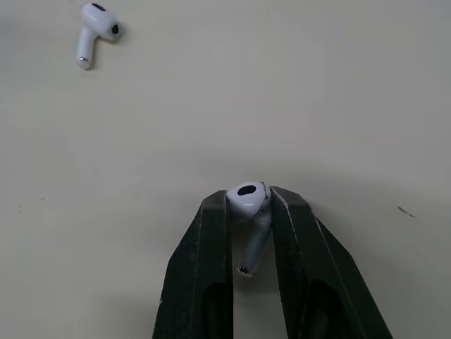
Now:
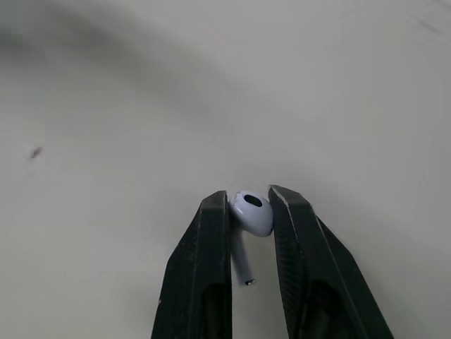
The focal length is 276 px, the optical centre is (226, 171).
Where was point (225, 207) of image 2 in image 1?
on the gripper
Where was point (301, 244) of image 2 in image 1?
on the gripper
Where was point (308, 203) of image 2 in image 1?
on the gripper
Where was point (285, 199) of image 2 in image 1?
on the gripper
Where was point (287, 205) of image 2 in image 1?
on the gripper
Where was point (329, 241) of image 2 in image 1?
on the gripper
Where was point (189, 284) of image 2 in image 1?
on the gripper
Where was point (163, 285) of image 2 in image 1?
on the gripper
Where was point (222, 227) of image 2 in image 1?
on the gripper
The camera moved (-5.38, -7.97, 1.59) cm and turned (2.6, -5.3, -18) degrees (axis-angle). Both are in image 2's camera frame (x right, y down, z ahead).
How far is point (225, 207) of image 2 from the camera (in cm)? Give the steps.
Match in image 1: it moves with the camera, so can't triangulate
Depth by eye ≈ 7.9 cm
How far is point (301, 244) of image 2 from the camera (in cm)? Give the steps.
Match in image 1: it moves with the camera, so can't triangulate
Depth by eye ≈ 6.7 cm
